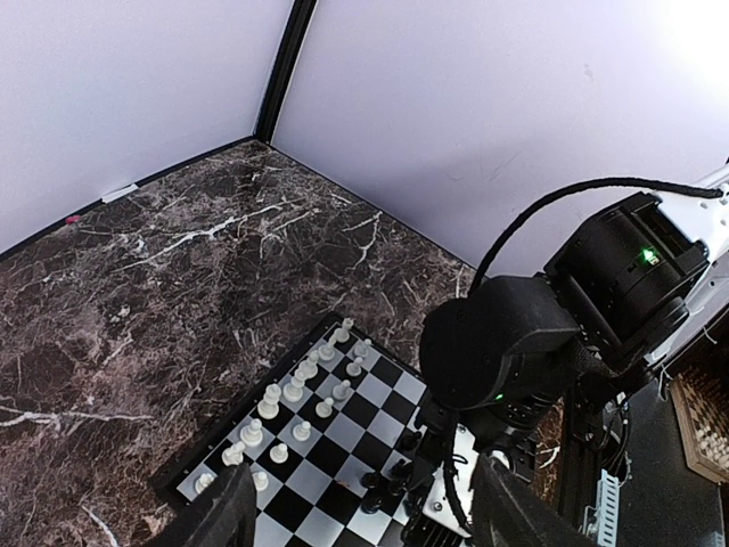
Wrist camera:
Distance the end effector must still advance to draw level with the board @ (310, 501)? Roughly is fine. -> 13 cm
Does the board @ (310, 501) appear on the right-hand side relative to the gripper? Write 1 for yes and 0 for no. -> 0
